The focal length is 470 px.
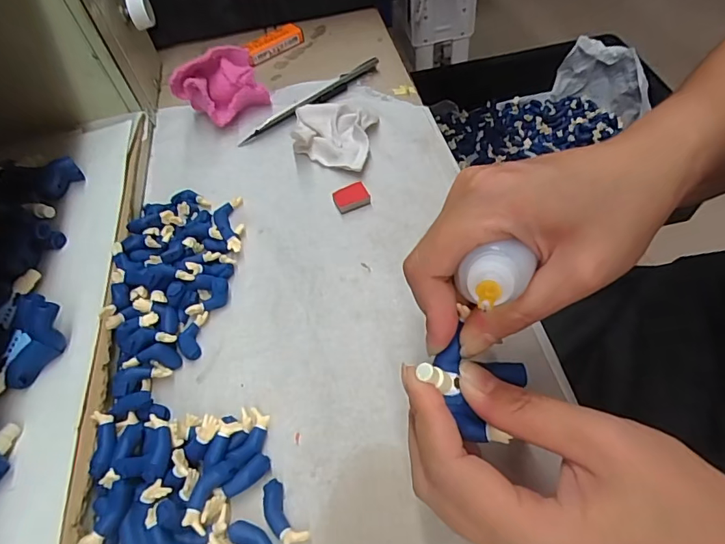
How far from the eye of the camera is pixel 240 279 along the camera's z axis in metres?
0.291

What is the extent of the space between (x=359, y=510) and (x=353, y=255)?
0.142 metres

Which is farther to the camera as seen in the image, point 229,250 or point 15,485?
point 229,250

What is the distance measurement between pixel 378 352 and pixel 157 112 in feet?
0.982

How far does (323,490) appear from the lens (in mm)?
214

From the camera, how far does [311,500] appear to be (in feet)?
0.694

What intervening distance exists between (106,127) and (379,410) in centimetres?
30.1

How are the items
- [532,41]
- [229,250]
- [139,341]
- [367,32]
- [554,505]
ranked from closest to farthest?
[554,505]
[139,341]
[229,250]
[367,32]
[532,41]

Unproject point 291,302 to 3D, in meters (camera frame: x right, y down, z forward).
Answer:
(-0.042, 0.018, 0.276)

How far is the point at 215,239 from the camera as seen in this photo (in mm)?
297

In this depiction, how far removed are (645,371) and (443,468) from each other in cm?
18.9

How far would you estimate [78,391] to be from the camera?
23.5 centimetres

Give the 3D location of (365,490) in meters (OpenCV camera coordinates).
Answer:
(0.001, 0.098, 0.211)

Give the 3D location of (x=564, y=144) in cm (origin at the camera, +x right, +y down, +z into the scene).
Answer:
(28.7, -18.1, 66.9)

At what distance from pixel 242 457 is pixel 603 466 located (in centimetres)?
15.0

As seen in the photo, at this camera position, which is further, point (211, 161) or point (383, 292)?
point (211, 161)

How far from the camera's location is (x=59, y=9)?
1.019 feet

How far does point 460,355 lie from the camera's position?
0.186 metres

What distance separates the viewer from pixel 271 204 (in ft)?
1.067

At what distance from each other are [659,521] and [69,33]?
1.365 ft

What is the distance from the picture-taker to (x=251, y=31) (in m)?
0.472

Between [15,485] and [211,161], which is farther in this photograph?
[211,161]

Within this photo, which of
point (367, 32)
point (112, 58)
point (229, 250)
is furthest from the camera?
point (367, 32)
